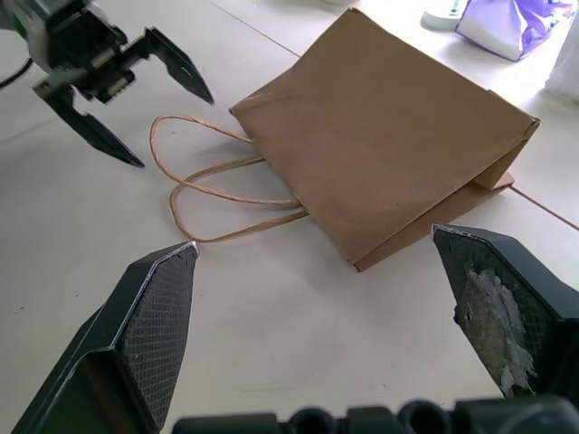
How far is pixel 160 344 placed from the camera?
74 millimetres

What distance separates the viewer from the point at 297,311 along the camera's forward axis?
219mm

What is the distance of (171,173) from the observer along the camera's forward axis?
296 millimetres

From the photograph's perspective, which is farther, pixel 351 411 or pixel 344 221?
pixel 344 221

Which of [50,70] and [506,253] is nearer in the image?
[506,253]

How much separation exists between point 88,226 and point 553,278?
0.275 m

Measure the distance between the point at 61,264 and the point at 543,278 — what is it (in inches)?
10.47

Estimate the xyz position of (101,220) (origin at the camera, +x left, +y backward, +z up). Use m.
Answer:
(0.136, -0.263, -0.002)

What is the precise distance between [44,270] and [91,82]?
0.145 meters

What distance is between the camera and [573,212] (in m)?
0.273

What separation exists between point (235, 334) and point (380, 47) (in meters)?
0.249

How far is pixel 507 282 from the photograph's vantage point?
0.069 m

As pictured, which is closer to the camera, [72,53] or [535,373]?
[535,373]

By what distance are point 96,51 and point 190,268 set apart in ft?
0.778

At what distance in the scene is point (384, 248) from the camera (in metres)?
0.244

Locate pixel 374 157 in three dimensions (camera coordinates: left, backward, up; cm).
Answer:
(-6.6, -26.3, 4.4)

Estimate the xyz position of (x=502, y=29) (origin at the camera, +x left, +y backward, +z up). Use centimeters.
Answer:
(-26.2, -42.1, 22.6)

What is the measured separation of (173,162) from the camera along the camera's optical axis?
0.305 metres

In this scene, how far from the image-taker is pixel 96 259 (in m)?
0.242

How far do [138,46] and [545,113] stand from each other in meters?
0.402

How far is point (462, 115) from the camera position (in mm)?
241
